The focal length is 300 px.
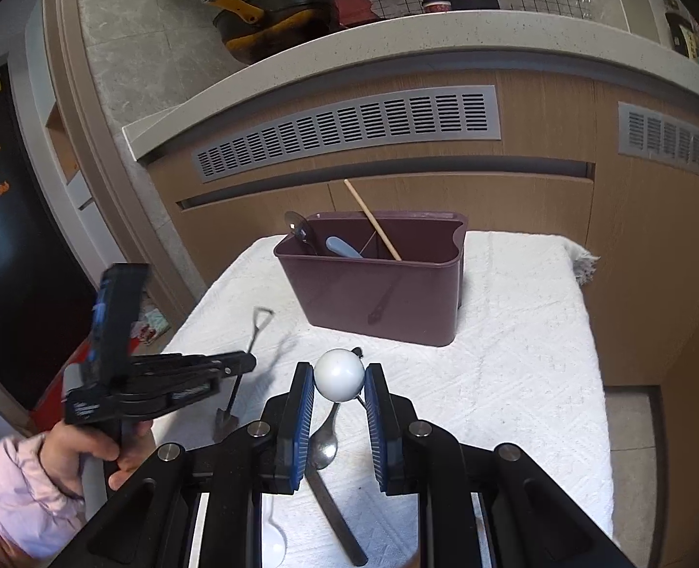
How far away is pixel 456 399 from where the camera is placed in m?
0.239

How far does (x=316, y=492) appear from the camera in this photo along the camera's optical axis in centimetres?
19.7

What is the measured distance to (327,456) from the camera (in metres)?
0.223

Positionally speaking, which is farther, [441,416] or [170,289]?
[170,289]

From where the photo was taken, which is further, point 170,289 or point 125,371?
point 170,289

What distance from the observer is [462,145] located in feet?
1.229

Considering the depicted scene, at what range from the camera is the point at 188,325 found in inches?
16.46

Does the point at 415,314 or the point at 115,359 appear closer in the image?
the point at 115,359

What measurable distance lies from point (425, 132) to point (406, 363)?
0.317 meters

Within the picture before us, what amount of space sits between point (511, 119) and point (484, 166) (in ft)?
0.288

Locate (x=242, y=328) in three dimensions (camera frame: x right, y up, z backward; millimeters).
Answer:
(-144, -60, -385)

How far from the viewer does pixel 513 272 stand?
348 mm

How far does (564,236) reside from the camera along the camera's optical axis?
384 mm

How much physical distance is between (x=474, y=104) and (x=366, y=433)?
41.6cm

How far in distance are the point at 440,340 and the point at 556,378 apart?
12.7 cm

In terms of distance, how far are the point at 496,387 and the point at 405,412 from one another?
19.9cm

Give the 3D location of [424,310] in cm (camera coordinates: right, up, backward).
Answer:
(6.9, -2.4, -26.7)

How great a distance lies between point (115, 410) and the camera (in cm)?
12.6

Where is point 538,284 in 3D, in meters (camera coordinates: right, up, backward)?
(0.235, 0.001, -0.319)

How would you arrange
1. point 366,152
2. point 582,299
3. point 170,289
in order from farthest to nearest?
1. point 170,289
2. point 366,152
3. point 582,299

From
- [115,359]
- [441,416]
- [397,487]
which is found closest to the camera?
[397,487]

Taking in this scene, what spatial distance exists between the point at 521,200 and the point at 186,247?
82.2 cm

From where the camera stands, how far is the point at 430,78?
1.074ft
